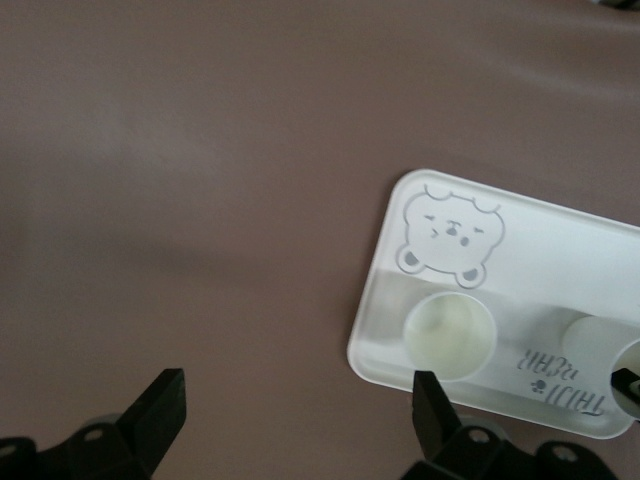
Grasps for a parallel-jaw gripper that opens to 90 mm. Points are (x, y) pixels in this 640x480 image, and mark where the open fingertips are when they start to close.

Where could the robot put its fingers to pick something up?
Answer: [[451, 336], [484, 373]]

